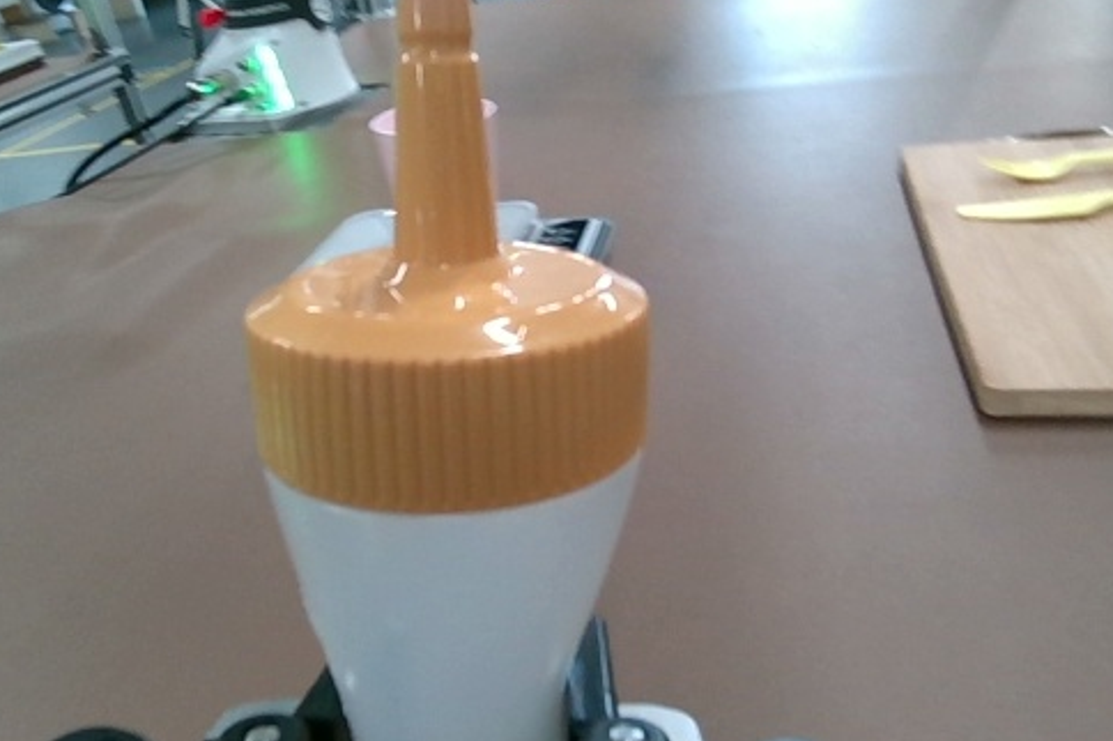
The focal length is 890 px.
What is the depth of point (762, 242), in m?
0.604
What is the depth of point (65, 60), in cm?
192.1
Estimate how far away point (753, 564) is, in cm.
35.3
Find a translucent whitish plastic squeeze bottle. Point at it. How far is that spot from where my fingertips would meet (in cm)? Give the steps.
Where the fingertips would meet: at (482, 668), depth: about 16.4 cm
Translucent whitish plastic squeeze bottle: at (451, 380), depth: about 8.6 cm
Ahead = object depth - fingertip depth = 8.6 - 16.4 = -7.8 cm
Right of the fingertips: about 0.2 cm
Down from the fingertips: about -5.6 cm
Straight-line distance = sqrt(ahead^2 + right^2 + down^2) = sqrt((-7.8)^2 + 0.2^2 + (-5.6)^2) = 9.6 cm
